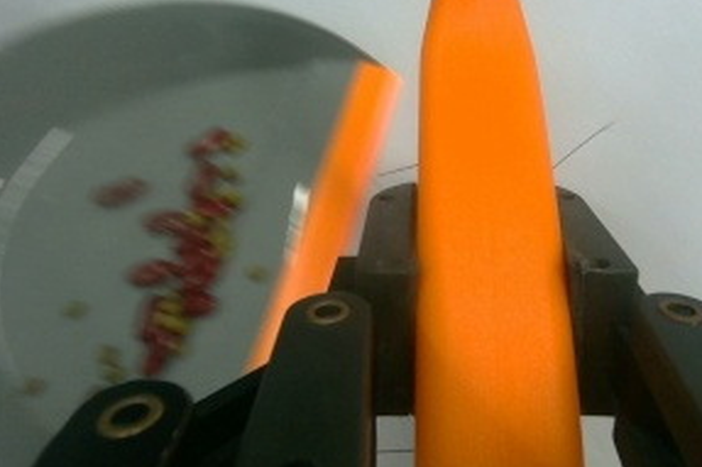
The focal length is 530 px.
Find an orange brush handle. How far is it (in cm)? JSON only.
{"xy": [495, 377], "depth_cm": 7.3}
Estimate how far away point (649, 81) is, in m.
0.22
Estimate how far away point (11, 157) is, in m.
0.21
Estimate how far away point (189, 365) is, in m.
0.17
